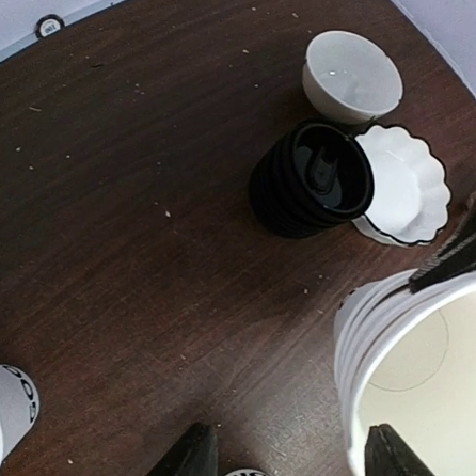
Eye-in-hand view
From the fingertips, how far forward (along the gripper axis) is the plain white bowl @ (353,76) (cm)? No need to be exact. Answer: Still 39 cm.
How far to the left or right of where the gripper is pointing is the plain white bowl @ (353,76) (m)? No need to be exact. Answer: Roughly 0.07 m right.
